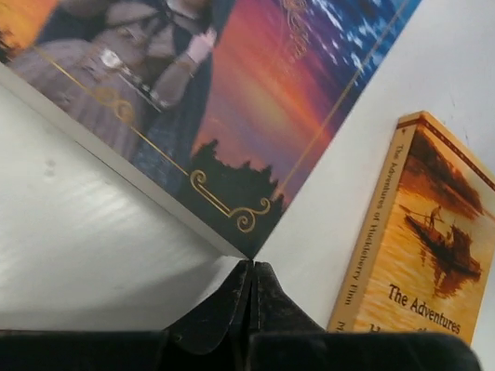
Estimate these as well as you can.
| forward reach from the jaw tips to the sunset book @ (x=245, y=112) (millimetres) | 40 |
